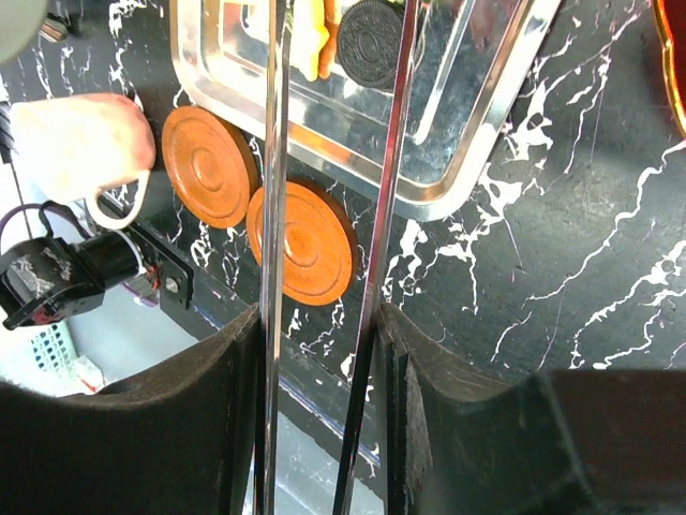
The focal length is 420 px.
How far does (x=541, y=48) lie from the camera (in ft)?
0.665

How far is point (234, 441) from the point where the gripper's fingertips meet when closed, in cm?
6.2

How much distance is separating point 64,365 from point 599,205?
3.188ft

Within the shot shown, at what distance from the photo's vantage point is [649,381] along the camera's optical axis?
3.4 cm

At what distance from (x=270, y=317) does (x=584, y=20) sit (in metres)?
0.192

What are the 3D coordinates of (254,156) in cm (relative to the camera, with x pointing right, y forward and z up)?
(-7.3, 34.3, 8.6)

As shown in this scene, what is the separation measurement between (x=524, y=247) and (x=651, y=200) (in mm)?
66

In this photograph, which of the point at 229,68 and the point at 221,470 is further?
the point at 229,68

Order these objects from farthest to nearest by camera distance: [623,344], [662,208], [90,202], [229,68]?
[90,202] > [229,68] > [623,344] > [662,208]

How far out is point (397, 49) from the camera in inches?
8.95

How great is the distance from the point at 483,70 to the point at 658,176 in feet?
0.327

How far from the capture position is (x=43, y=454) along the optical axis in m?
0.038

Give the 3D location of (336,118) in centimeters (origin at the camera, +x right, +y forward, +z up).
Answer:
(-0.5, 28.3, 9.6)

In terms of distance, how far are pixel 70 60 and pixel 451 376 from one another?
52.1cm

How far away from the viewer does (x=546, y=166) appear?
224 millimetres

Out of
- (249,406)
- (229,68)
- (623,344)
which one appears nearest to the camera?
(249,406)

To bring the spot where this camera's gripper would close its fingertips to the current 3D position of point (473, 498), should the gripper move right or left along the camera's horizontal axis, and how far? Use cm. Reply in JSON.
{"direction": "right", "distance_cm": 2.5}

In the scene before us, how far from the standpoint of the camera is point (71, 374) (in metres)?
0.868

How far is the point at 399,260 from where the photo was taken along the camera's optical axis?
1.001 ft

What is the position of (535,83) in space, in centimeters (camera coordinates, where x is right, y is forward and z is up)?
(9.7, 21.1, 9.0)

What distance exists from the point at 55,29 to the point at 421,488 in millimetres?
507

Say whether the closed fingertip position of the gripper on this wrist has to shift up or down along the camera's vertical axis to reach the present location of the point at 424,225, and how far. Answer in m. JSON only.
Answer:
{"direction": "up", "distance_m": 0.040}

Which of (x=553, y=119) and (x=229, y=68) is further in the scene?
(x=229, y=68)

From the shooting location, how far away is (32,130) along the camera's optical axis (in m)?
0.348

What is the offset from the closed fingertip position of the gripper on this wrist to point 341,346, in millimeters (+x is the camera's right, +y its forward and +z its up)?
(6, 233, -60)

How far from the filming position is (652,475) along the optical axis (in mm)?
29
